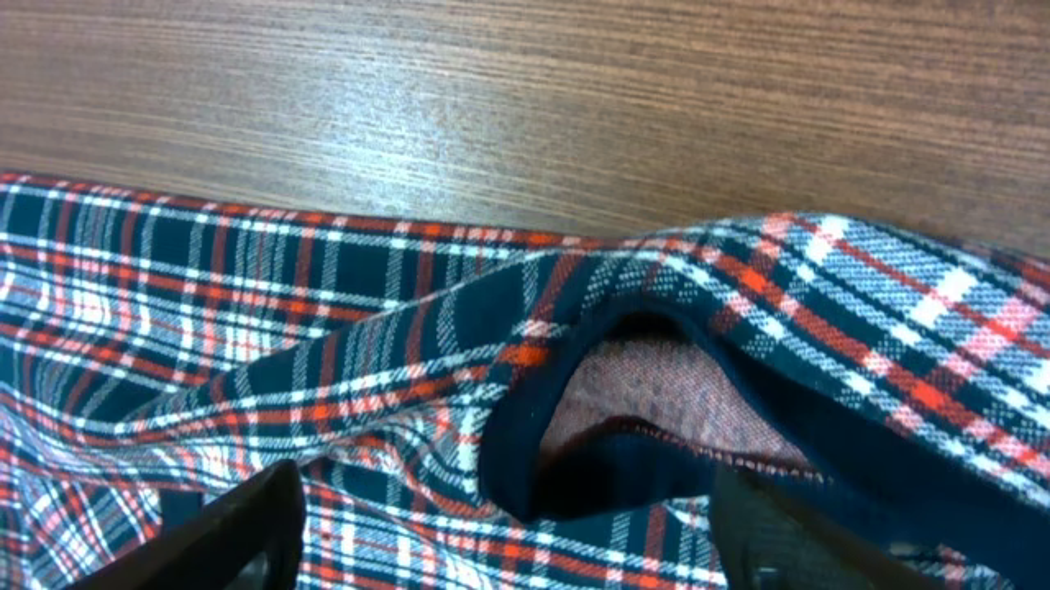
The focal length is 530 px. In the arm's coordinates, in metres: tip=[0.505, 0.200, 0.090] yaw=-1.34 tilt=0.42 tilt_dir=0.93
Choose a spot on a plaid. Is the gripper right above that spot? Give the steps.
Plaid: pixel (235, 336)
Going straight down, the gripper lands at: (596, 363)
Error right in the image: about -0.145 m
Error up in the image: about 0.002 m
Image right, in the arm's axes = (cos(yaw), sin(yaw)) = (cos(-1.34), sin(-1.34)) = (0.229, -0.973)
Image up, in the arm's axes = (-sin(yaw), cos(yaw)) = (0.973, 0.229)
Move = error right * image right + error up * image up = -0.145 * (0.229, -0.973) + 0.002 * (0.973, 0.229) = (-0.031, 0.142) m
New position = tip + move = (0.505, 0.200) + (-0.031, 0.142) = (0.474, 0.342) m
Length of the move = sqrt((-0.031)^2 + 0.142^2) = 0.145 m
Lined up (within 0.02 m)? 0.145 >= 0.02, so no
